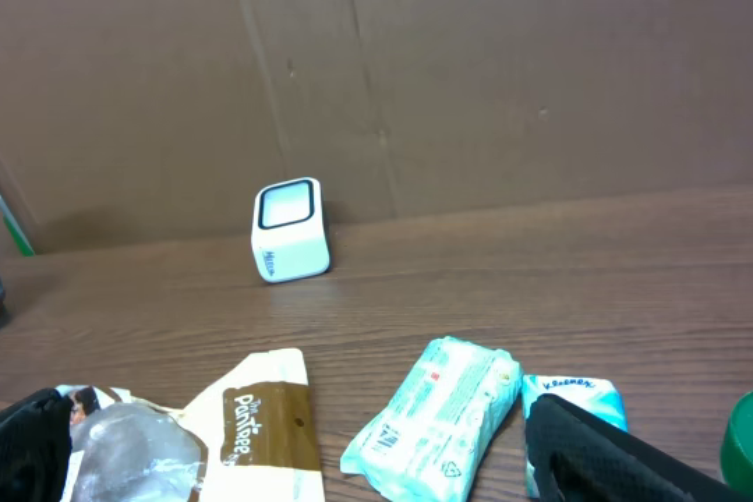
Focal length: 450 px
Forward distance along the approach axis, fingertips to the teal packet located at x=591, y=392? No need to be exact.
13 centimeters
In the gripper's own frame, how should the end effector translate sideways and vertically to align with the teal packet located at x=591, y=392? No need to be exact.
16 centimeters right and 11 centimeters down
